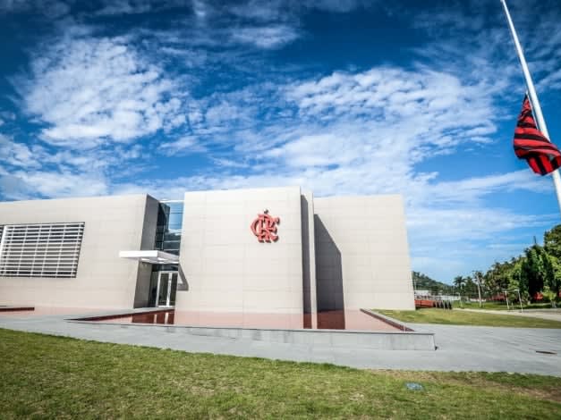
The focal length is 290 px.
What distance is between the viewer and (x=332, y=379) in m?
5.86

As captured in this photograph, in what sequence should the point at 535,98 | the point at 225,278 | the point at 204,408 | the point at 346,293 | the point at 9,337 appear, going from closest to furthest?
1. the point at 204,408
2. the point at 535,98
3. the point at 9,337
4. the point at 225,278
5. the point at 346,293

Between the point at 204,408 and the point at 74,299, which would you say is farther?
the point at 74,299

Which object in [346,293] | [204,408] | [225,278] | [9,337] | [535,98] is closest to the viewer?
[204,408]

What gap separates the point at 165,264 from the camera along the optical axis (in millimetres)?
22199

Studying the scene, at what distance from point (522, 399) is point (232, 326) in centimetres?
852

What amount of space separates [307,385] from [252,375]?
3.74 ft

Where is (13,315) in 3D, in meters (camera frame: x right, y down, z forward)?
(-13.64, 5.39, 14.41)

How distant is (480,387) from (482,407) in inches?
55.4

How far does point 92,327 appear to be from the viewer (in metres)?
10.8

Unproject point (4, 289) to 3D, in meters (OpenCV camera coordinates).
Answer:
(-21.20, 6.11, 21.64)

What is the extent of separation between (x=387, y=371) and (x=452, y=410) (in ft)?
7.36

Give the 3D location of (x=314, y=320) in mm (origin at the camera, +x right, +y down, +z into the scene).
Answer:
(1684, 5598, 14846)

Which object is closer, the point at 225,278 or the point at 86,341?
the point at 86,341

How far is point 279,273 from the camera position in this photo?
61.0ft

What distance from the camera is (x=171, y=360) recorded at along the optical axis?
262 inches

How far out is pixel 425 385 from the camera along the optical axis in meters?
5.76

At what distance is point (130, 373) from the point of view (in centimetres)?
552

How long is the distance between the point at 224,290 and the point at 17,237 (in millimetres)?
18404

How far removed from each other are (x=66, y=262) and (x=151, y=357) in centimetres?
1954

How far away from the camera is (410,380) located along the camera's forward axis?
6.14 m

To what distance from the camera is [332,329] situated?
10.5m

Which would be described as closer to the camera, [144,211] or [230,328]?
[230,328]
